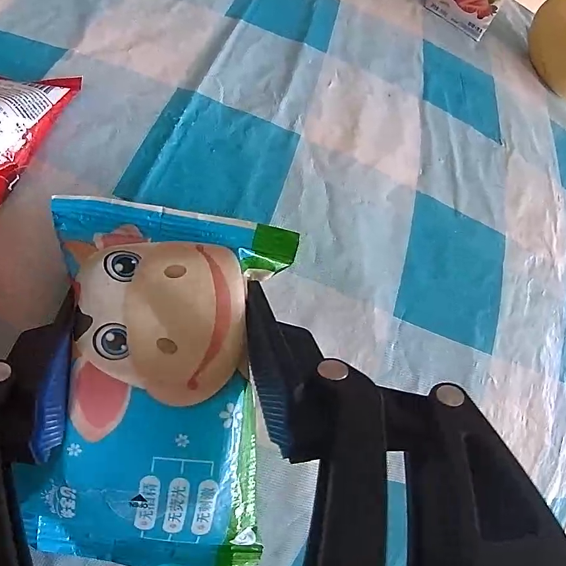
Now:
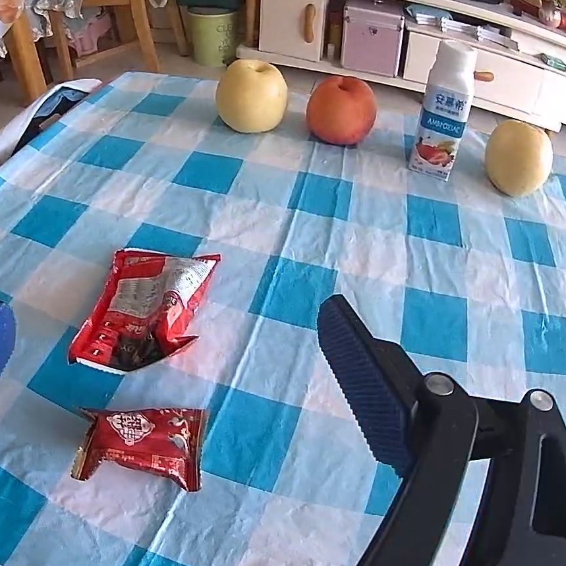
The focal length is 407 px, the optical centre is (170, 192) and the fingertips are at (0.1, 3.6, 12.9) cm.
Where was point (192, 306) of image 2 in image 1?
[5, 174]
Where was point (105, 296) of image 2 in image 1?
out of view
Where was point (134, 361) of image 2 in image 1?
out of view
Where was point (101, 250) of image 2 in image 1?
out of view
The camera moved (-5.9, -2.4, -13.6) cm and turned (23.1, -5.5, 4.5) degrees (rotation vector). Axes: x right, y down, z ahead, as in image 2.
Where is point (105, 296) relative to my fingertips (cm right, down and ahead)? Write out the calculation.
In image 1: out of view, so can't triangulate
Estimated depth: about 27.2 cm
Right of the camera: about -4.4 cm
Down from the camera: about 7.2 cm
From the fingertips = (right, down, depth) - fingertips = (-4.4, 7.2, 27.2) - (0.1, 3.6, 12.9) = (-4.5, 3.6, 14.3) cm
Would closing now pinch that exact spot? no
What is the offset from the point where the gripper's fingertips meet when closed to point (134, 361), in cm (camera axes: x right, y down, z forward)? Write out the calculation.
In image 1: out of view, so can't triangulate
Estimated depth: about 22.2 cm
Right of the camera: about -2.1 cm
Down from the camera: about 9.8 cm
From the fingertips = (right, down, depth) - fingertips = (-2.1, 9.8, 22.2) - (0.1, 3.6, 12.9) = (-2.2, 6.2, 9.3) cm
Would closing now pinch that exact spot? no
